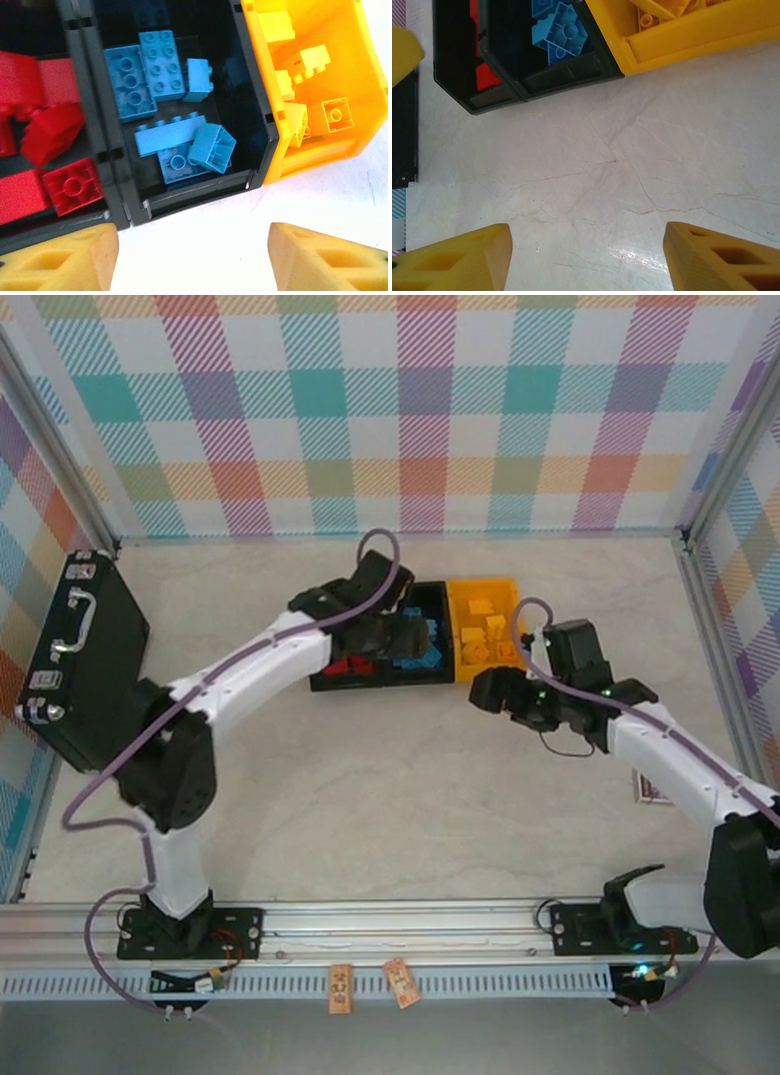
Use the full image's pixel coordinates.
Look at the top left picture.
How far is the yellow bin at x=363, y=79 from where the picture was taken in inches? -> 8.5
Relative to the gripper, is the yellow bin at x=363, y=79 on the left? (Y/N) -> N
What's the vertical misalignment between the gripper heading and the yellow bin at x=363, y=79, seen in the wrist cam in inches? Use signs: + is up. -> 1.3
